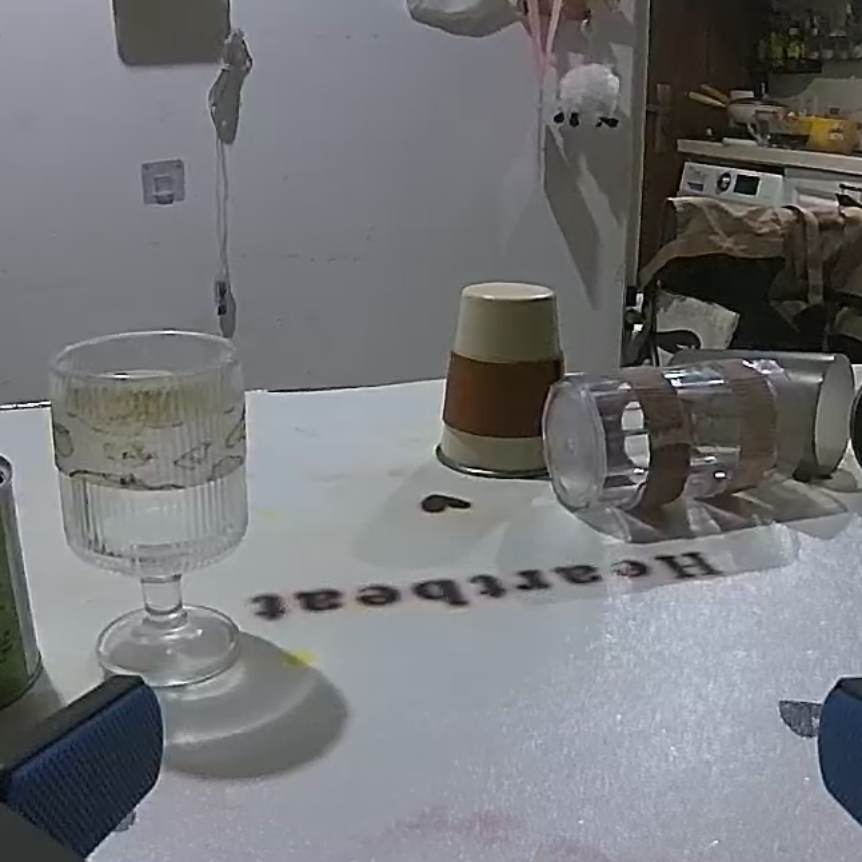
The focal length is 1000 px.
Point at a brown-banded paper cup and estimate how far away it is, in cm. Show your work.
Pixel: (503, 367)
Opposite edges: (489, 474), (519, 283)
Size in pixels = √((519 - 489)² + (474 - 283)²) = 193 px
True size ≈ 11.2 cm
Distance from the camera = focal length · true size / size in pixels = 1000 · 11.2 / 193 = 58.0 cm
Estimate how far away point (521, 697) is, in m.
0.360
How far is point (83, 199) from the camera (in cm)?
118.6
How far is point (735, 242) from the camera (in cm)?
140.8
